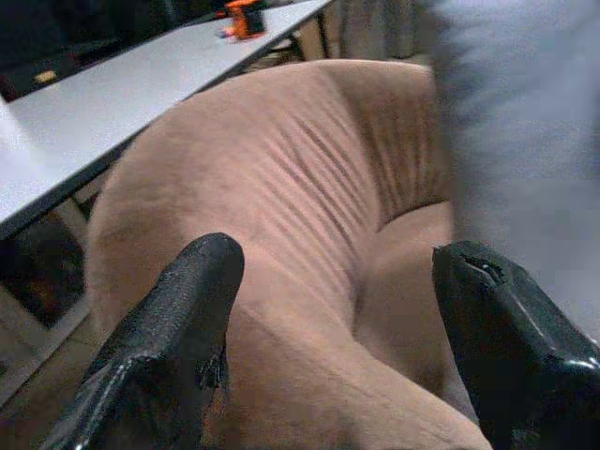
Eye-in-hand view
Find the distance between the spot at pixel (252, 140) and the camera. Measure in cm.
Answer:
53.8 cm
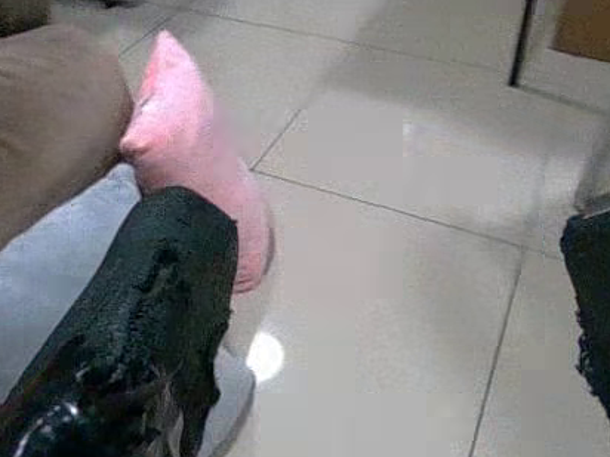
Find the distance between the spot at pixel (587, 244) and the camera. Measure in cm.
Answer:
9.3 cm
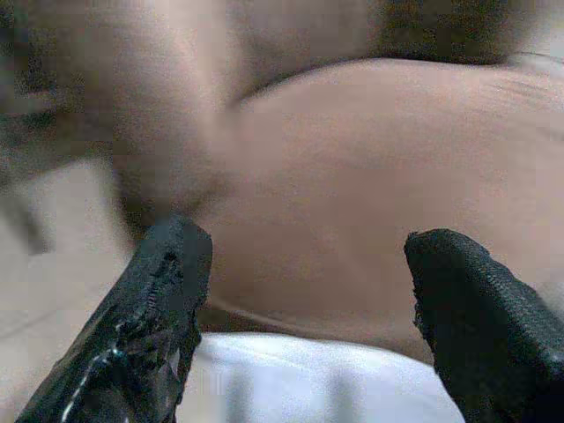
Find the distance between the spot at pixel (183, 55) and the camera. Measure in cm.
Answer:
36.7 cm
